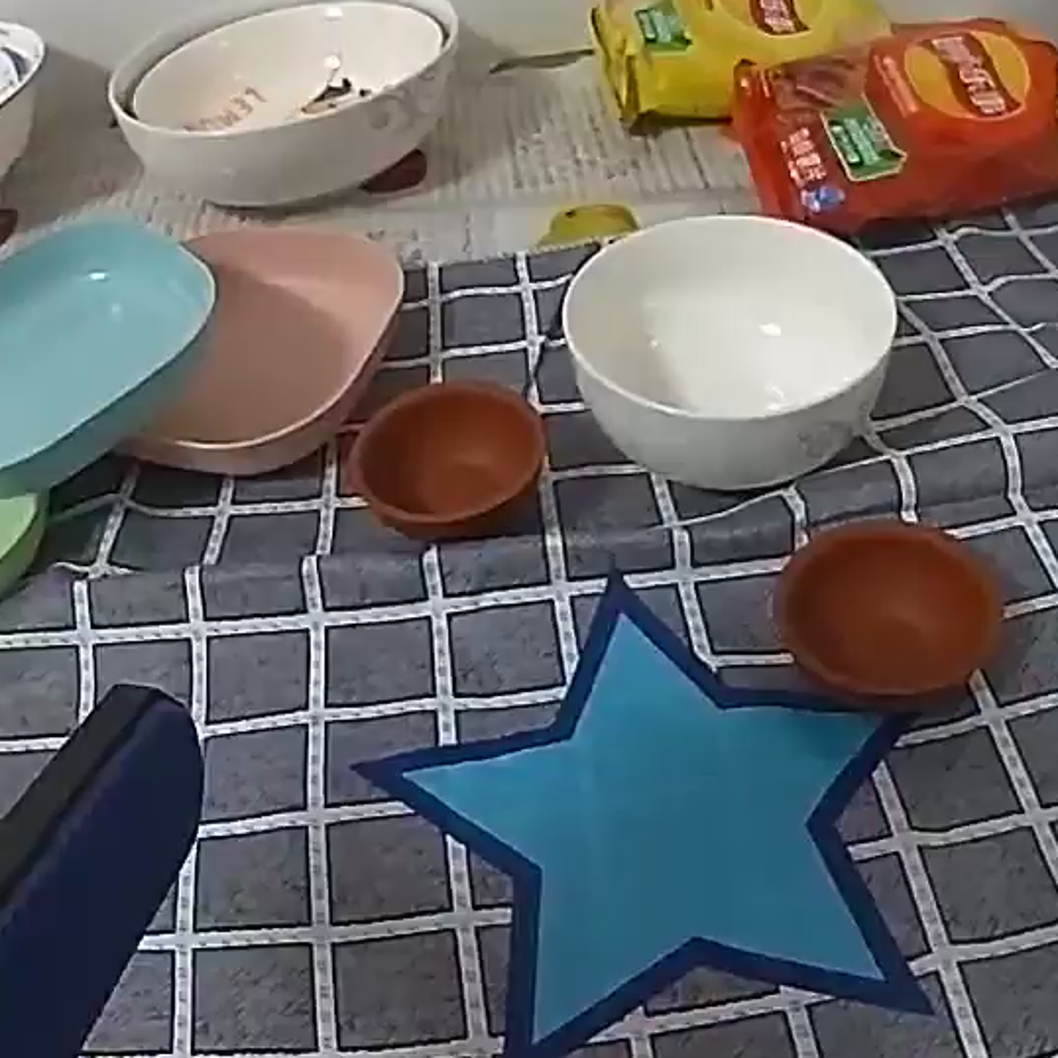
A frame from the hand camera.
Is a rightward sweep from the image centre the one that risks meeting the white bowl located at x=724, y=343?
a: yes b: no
a: yes
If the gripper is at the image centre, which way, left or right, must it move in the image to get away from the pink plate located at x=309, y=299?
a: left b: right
b: right
